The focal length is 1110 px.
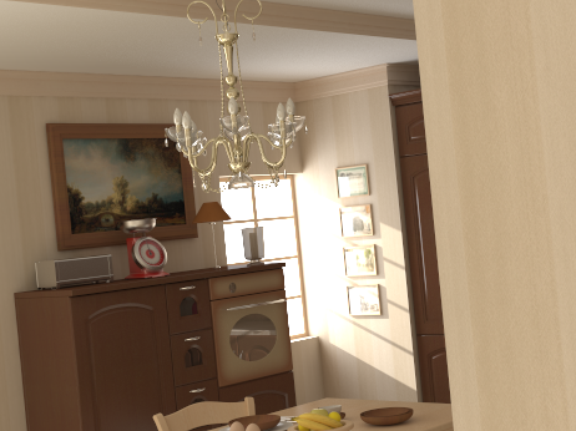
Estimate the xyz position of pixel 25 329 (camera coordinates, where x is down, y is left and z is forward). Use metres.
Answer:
(0.58, 1.34, 5.69)

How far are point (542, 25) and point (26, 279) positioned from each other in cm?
464

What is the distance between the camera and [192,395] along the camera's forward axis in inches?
233

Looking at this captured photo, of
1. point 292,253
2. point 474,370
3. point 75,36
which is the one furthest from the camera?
point 292,253

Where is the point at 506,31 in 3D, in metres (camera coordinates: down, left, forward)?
(-0.26, -0.31, 1.58)

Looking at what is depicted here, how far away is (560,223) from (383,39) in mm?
4441

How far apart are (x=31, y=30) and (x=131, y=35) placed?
500 millimetres

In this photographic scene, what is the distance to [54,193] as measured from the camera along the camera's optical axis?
5944 millimetres

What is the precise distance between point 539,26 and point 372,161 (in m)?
5.45

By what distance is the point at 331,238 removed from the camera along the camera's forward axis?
7.27m

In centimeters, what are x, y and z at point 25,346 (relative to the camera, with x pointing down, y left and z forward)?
(67, 134, 570)

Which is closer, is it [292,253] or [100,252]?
[100,252]

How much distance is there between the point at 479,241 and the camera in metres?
1.63

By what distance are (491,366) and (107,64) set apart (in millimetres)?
4543

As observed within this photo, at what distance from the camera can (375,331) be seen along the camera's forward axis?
705 cm

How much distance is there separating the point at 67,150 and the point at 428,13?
458cm

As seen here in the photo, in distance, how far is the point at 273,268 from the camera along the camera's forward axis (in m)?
6.41

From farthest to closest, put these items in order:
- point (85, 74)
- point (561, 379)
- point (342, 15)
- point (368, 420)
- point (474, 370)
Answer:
point (85, 74)
point (342, 15)
point (368, 420)
point (474, 370)
point (561, 379)

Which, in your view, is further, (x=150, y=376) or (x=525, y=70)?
(x=150, y=376)

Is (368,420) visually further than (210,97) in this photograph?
No

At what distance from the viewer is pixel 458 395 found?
1.68 m

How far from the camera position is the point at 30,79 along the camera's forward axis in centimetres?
590

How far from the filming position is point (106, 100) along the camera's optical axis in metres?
6.27
